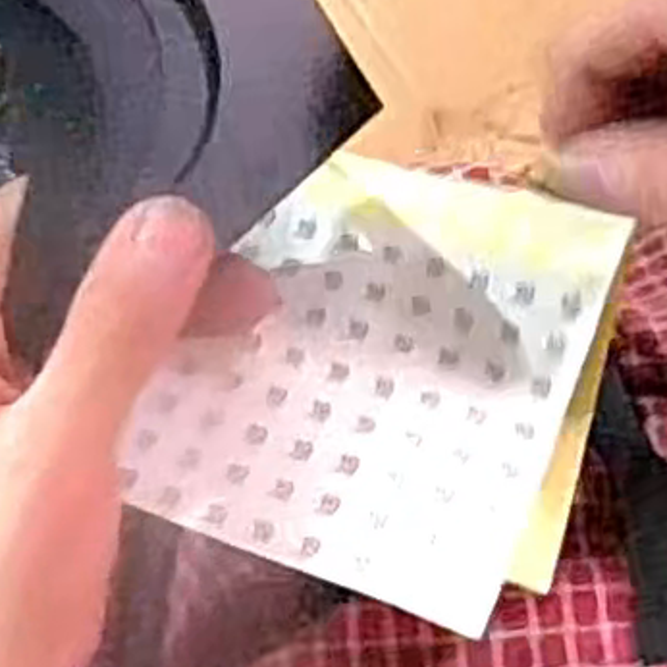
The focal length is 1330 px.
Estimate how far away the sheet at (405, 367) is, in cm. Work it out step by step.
Endpoints: (138, 402), (565, 533)
Actual span ≈ 11.2 cm
Span in pixels = √((565 − 138)² + (533 − 402)²) = 447 px
Depth = focal length × actual span ÷ span in pixels = 1330 × 11.2 ÷ 447 = 33.3 cm
